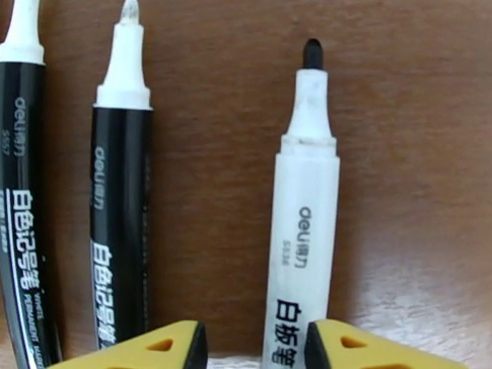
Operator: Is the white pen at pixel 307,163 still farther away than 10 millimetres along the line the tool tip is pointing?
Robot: Yes.
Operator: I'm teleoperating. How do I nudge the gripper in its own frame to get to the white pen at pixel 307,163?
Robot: 8 millimetres right, then 34 millimetres up, then 20 millimetres forward.
